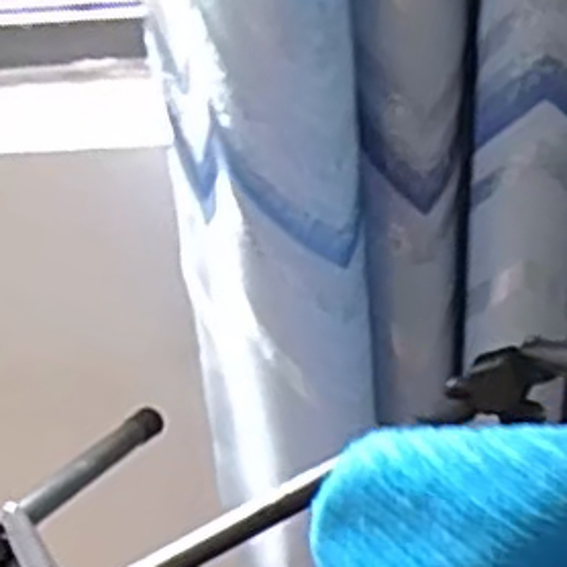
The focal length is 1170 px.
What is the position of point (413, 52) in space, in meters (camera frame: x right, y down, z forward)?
(0.059, -0.102, 0.543)

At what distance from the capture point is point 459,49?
549 mm

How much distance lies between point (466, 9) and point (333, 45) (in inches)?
2.90

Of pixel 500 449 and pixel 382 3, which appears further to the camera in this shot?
pixel 382 3

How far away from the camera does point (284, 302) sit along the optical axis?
0.581 metres

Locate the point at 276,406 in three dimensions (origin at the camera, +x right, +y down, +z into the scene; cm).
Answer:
(-0.4, 6.6, 62.4)

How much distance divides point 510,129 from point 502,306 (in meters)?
0.103

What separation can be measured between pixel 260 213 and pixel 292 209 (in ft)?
0.056

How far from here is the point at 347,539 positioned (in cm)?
37.0

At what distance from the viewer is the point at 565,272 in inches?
23.62

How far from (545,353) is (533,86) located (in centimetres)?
11.9

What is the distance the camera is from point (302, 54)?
0.497m

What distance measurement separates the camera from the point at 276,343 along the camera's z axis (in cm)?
59.7

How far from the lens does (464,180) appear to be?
0.592 meters

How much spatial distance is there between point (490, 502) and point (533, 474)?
1.6cm

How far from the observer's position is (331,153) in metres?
0.526

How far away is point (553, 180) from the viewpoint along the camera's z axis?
0.558 m

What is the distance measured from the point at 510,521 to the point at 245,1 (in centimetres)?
25.4

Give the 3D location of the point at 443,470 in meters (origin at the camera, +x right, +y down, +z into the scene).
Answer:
(0.048, 0.056, 0.347)
